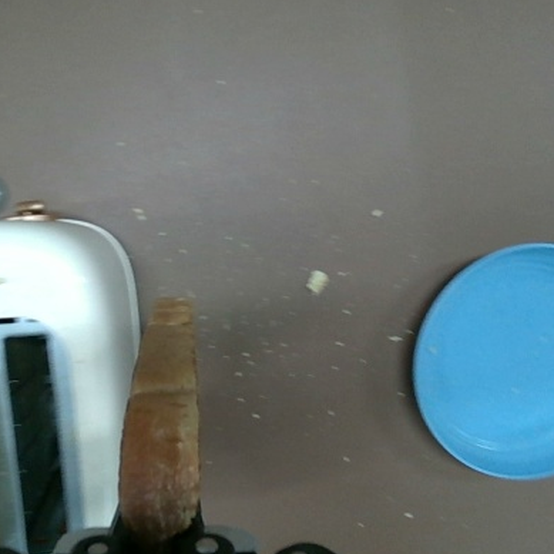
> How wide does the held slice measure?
Approximately 17 millimeters.
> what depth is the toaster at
I'd say 288 millimeters.
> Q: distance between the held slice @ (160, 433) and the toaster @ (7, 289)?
roughly 193 millimeters
